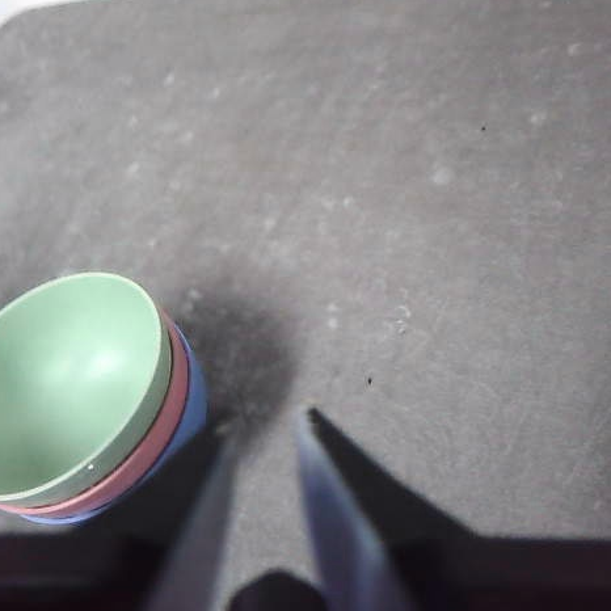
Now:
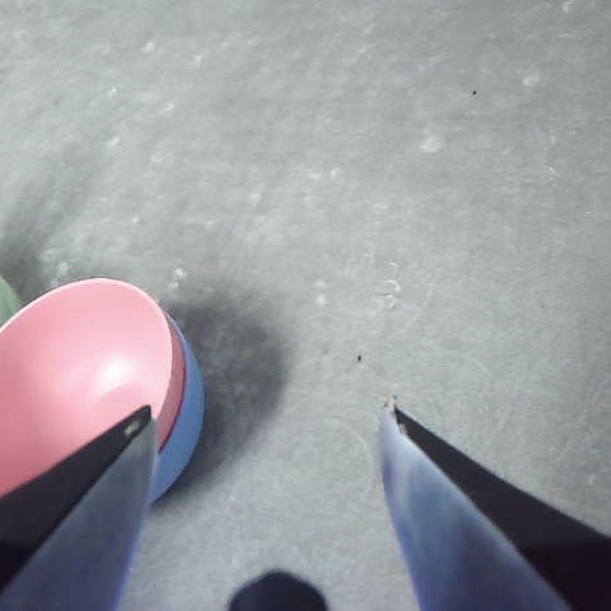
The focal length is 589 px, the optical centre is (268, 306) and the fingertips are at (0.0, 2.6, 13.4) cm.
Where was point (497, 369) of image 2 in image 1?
[505, 394]
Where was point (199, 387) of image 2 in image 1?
[203, 399]
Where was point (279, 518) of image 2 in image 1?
[288, 536]
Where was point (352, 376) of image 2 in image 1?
[362, 398]
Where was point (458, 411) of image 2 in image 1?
[466, 434]
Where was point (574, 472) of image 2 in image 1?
[581, 497]
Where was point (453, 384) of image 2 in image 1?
[461, 408]
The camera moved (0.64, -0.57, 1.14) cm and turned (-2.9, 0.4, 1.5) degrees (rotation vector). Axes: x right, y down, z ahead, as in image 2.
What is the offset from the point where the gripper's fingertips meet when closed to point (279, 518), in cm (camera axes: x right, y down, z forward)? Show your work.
Match in image 1: (288, 536)
Lens distortion: small
Corrected for the turn = (288, 536) rotated by (2.9, -0.4, -1.5) degrees = (289, 502)
Disparity in y = 502 - 518 = -16 px
Pixels from centre = 502 - 306 = 196 px
Depth = (focal length * move down - pixels from centre * move ahead) / disparity = (589 * (-0.57) - 196 * 1.14) / (-16) = (-335.73 - 223.44) / (-16) = -559.17 / (-16) = 34.9 cm
Right of the camera = (x - centre x) * depth / focal length = (279 - 268) * 34.9 / 589 = 0.7 cm
Down from the camera = (y - centre y) * depth / focal length = (518 - 306) * 34.9 / 589 = 12.6 cm
From the fingertips = (right, down, depth) - fingertips = (0.7, 12.6, 34.9) - (0.0, 2.6, 13.4) = (0.7, 10.0, 21.5) cm
Between the fingers? no
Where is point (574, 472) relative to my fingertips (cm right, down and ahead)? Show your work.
Match in image 1: (581, 497)
Lens distortion: small
Corrected for the turn = (581, 497) rotated by (2.9, -0.4, -1.5) degrees = (576, 456)
Disparity in y = 456 - 472 = -16 px
Pixels from centre = 456 - 306 = 150 px
Depth = (focal length * move down - pixels from centre * move ahead) / disparity = (589 * (-0.57) - 150 * 1.14) / (-16) = (-335.73 - 171) / (-16) = -506.73 / (-16) = 31.7 cm
Right of the camera: about 16.3 cm
Down from the camera: about 8.9 cm
From the fingertips = (right, down, depth) - fingertips = (16.3, 8.9, 31.7) - (0.0, 2.6, 13.4) = (16.3, 6.3, 18.3) cm
Between the fingers? no
